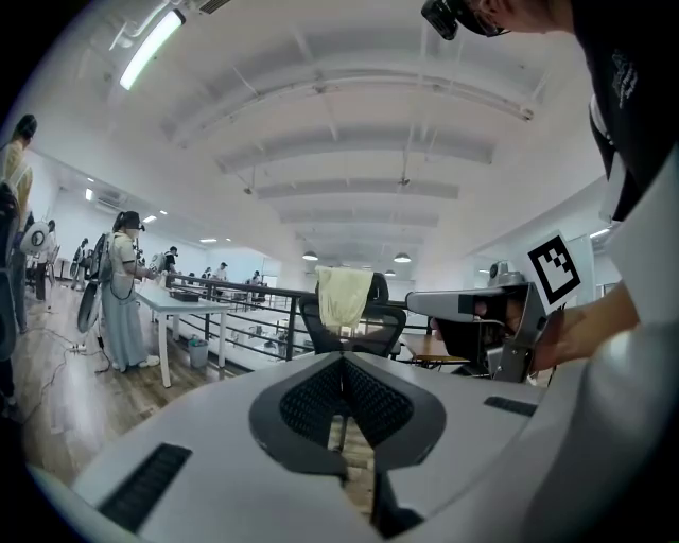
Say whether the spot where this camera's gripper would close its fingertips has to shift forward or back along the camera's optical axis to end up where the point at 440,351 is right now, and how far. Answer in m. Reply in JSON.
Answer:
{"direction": "forward", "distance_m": 0.746}

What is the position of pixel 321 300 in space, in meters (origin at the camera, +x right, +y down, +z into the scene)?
(-0.068, 0.109, 0.622)

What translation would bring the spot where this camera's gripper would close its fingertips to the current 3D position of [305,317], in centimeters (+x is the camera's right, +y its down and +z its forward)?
(-18.2, 17.4, 68.1)

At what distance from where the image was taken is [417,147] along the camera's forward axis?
2190 mm

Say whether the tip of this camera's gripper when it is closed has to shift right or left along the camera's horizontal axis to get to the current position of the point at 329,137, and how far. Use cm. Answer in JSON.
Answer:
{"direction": "left", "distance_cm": 18.2}

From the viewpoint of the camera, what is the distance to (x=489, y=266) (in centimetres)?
343.6

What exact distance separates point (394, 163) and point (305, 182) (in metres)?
2.179

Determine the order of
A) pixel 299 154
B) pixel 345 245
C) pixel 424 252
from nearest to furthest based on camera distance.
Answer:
1. pixel 299 154
2. pixel 424 252
3. pixel 345 245

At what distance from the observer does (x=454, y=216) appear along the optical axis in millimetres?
3430

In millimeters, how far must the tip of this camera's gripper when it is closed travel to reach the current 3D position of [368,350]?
640

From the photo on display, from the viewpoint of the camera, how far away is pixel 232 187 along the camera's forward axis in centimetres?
340.6

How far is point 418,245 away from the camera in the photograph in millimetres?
5501

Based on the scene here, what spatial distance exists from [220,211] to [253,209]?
1060 mm

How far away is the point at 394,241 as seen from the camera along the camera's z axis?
219.38 inches

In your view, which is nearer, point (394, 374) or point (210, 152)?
point (394, 374)

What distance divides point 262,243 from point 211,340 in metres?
3.668

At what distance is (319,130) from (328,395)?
3.277m

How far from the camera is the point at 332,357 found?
0.318 ft

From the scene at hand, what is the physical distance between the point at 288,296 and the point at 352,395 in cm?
167.3

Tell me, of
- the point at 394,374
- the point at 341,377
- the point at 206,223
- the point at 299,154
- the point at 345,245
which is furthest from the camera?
the point at 345,245

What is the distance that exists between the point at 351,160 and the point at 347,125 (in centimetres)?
80.9

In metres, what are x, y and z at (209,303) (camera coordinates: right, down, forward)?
(-1.444, 0.344, 1.492)

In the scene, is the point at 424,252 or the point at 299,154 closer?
the point at 299,154

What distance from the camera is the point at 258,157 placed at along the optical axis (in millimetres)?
2728

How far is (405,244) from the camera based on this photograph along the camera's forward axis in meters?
5.570

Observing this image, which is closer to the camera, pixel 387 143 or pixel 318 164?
pixel 387 143

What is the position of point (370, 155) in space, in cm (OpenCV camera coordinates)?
(59.9, -225.2, 264.2)
